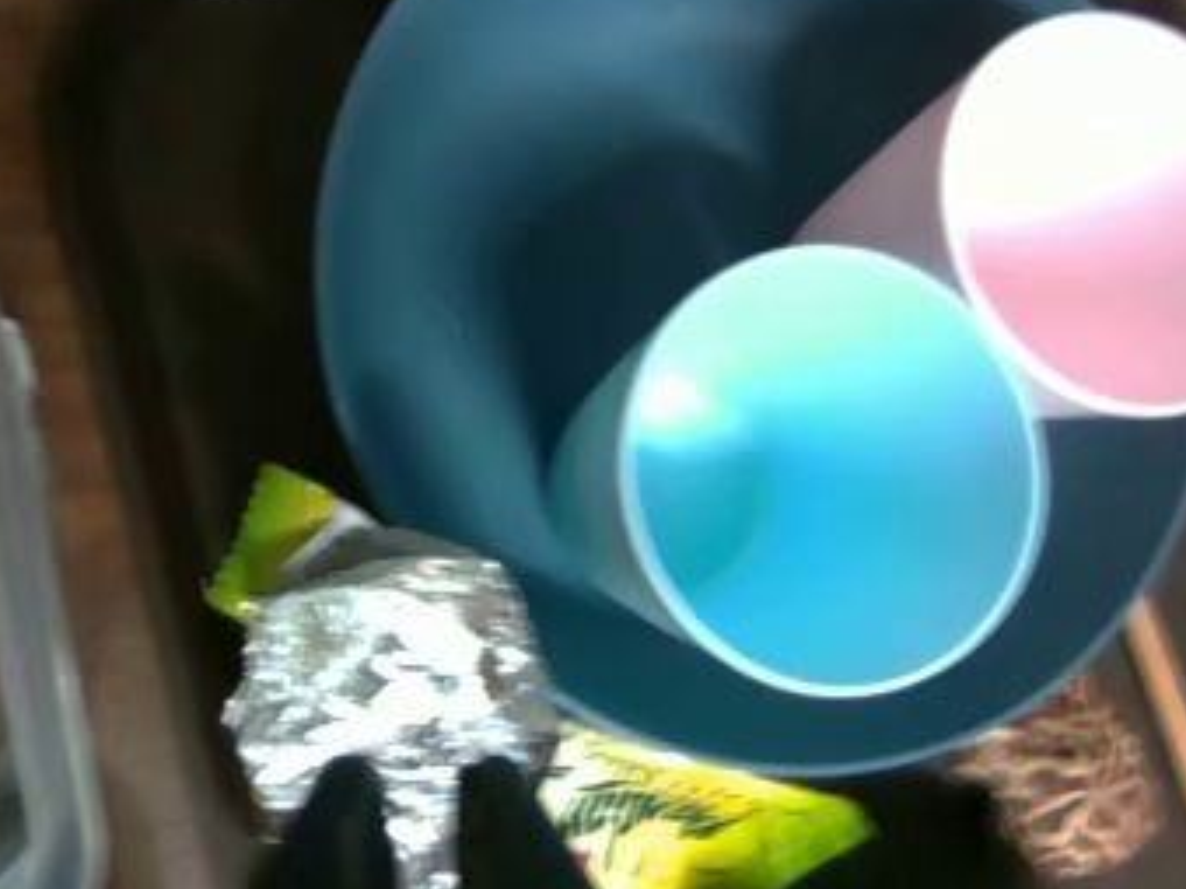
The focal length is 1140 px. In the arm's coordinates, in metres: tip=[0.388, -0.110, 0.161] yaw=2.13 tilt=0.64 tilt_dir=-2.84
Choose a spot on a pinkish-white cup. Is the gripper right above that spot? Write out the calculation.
Pinkish-white cup: pixel (1089, 194)
Going straight down, the gripper lands at: (302, 694)
Error right in the picture ≈ 0.155 m
Error up in the picture ≈ 0.098 m
Picture right, in the arm's axes = (cos(yaw), sin(yaw)) = (cos(2.13), sin(2.13)) = (-0.531, 0.848)
Picture up, in the arm's axes = (-sin(yaw), cos(yaw)) = (-0.848, -0.531)
Move = error right × picture right + error up × picture up = 0.155 × (-0.531, 0.848) + 0.098 × (-0.848, -0.531) = (-0.165, 0.079) m
Goal = tip + move = (0.388, -0.110) + (-0.165, 0.079) = (0.223, -0.031) m
Length of the move = √((-0.165)² + 0.079²) = 0.183 m
Lined up (within 0.02 m)? 0.183 ≥ 0.02, so no
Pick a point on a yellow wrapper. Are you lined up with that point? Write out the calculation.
Yellow wrapper: pixel (683, 831)
Going straight down, the gripper lands at: (302, 694)
Error right in the picture ≈ 0.087 m
Error up in the picture ≈ -0.033 m
Picture right, in the arm's axes = (cos(yaw), sin(yaw)) = (cos(2.13), sin(2.13)) = (-0.531, 0.848)
Picture up, in the arm's axes = (-sin(yaw), cos(yaw)) = (-0.848, -0.531)
Move = error right × picture right + error up × picture up = 0.087 × (-0.531, 0.848) + (-0.033) × (-0.848, -0.531) = (-0.018, 0.091) m
Goal = tip + move = (0.388, -0.110) + (-0.018, 0.091) = (0.370, -0.019) m
Length of the move = √((-0.018)² + 0.091²) = 0.093 m
Lined up (within 0.02 m)? 0.093 ≥ 0.02, so no
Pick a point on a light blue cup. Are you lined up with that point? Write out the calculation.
Light blue cup: pixel (802, 449)
Going straight down, the gripper lands at: (302, 694)
Error right in the picture ≈ 0.115 m
Error up in the picture ≈ 0.051 m
Picture right, in the arm's axes = (cos(yaw), sin(yaw)) = (cos(2.13), sin(2.13)) = (-0.531, 0.848)
Picture up, in the arm's axes = (-sin(yaw), cos(yaw)) = (-0.848, -0.531)
Move = error right × picture right + error up × picture up = 0.115 × (-0.531, 0.848) + 0.051 × (-0.848, -0.531) = (-0.104, 0.070) m
Goal = tip + move = (0.388, -0.110) + (-0.104, 0.070) = (0.284, -0.040) m
Length of the move = √((-0.104)² + 0.070²) = 0.125 m
Lined up (within 0.02 m)? 0.125 ≥ 0.02, so no
